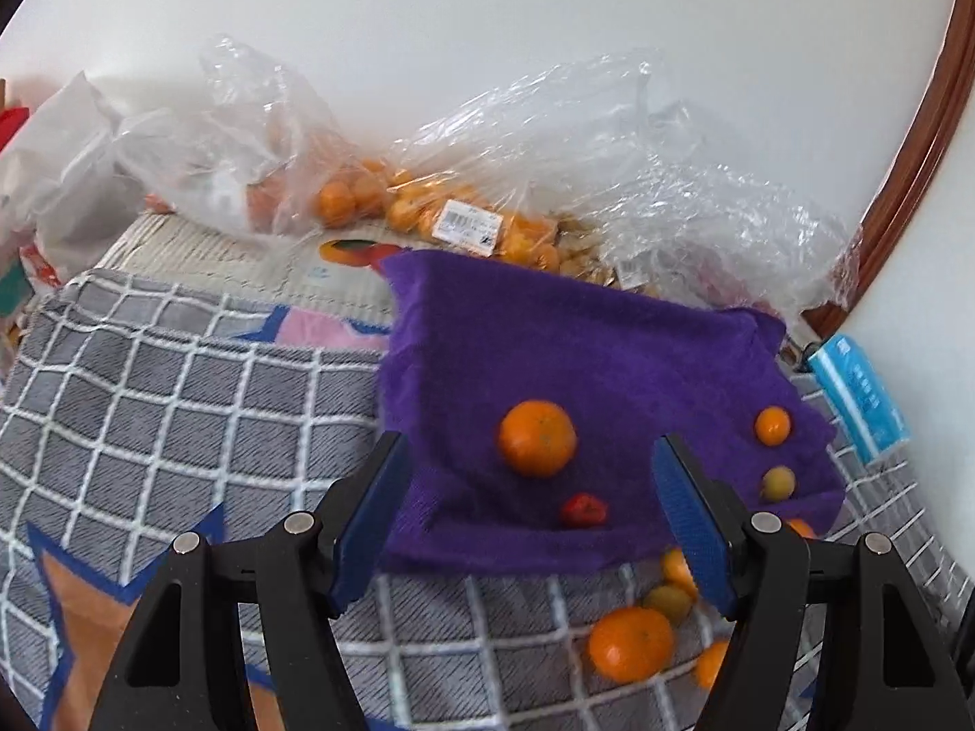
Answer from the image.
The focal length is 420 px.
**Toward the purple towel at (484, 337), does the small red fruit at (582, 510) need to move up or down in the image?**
Up

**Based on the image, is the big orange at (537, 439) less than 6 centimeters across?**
Yes

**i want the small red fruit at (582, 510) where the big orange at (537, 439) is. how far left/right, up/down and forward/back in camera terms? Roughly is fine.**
Left by 2 centimeters, then up by 4 centimeters, then forward by 1 centimeter

